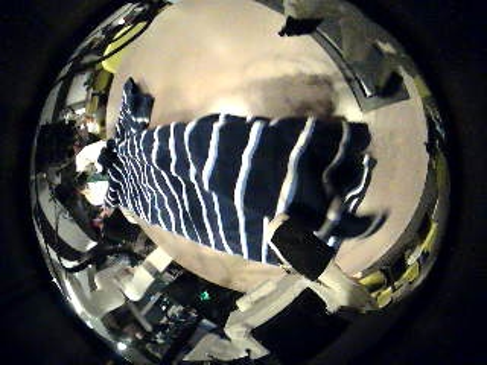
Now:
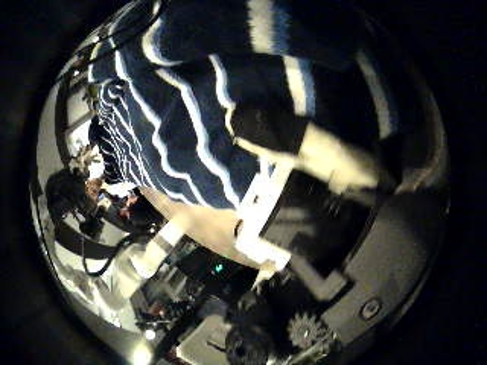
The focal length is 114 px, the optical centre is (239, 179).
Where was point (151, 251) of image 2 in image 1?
[139, 275]
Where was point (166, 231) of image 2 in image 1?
[155, 257]
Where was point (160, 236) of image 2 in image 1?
[149, 261]
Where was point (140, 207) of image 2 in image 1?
[116, 223]
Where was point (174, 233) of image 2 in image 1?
[163, 259]
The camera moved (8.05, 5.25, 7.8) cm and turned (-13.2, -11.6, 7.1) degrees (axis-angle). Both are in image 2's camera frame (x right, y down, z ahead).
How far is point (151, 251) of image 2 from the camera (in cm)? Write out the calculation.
Match in image 1: (139, 275)
Lens distortion: too large to triangulate
Depth by eye: about 35.2 cm
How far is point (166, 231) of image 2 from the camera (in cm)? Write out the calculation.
Match in image 1: (155, 257)
Lens distortion: too large to triangulate
Depth by eye: about 42.0 cm
